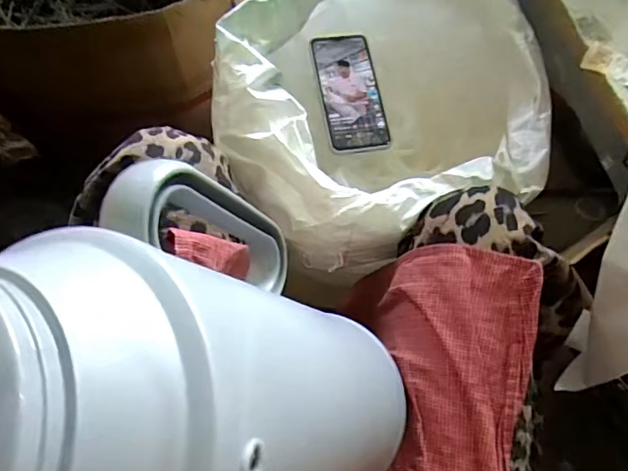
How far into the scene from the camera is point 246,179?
1.705 ft

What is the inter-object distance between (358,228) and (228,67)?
0.204m

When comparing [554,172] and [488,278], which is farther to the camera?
[554,172]

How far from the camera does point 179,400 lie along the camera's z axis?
0.512 ft

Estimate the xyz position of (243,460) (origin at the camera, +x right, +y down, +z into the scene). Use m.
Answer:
(-0.024, 0.076, 0.169)

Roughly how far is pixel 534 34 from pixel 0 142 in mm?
1068

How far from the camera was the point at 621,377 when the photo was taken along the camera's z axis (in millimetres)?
473

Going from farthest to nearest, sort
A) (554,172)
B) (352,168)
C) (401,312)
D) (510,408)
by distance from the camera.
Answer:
(554,172)
(352,168)
(401,312)
(510,408)

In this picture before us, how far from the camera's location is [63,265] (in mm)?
170

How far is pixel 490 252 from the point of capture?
1.379ft

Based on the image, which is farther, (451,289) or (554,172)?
(554,172)

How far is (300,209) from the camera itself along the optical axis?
49.9 cm

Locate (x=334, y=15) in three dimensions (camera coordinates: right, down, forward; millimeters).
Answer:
(26, -270, 611)

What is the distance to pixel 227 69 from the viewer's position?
0.490 meters

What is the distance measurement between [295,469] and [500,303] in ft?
0.732

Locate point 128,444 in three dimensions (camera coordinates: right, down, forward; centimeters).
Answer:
(-5.3, 6.0, 14.3)

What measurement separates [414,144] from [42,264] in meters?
0.525

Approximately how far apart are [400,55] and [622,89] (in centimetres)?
25.3

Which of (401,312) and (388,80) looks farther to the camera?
(388,80)

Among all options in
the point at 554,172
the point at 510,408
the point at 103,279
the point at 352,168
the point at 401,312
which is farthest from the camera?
the point at 554,172

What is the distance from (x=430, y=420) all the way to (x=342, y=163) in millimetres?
304

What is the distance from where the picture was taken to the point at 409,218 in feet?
1.661

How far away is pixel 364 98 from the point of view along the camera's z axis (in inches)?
23.43
